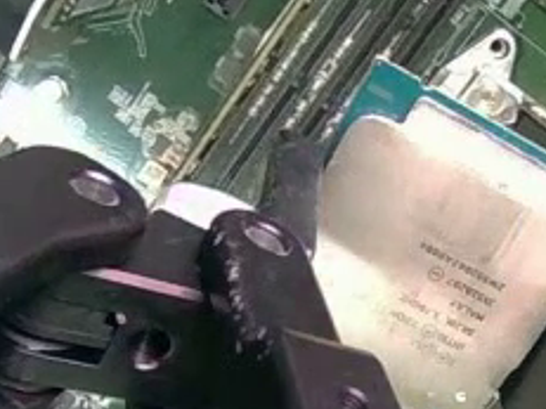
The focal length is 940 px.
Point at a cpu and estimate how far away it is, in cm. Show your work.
Pixel: (447, 268)
Endpoints: (320, 173), (543, 329)
Apparent size = √((543 - 320)² + (329 - 173)²) = 272 px
Physical size ≈ 4.3 cm
Distance = focal length · physical size / apparent size = 940 · 4.3 / 272 = 14.9 cm
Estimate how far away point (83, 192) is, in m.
0.102
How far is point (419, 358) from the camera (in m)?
0.149
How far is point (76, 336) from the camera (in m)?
0.101
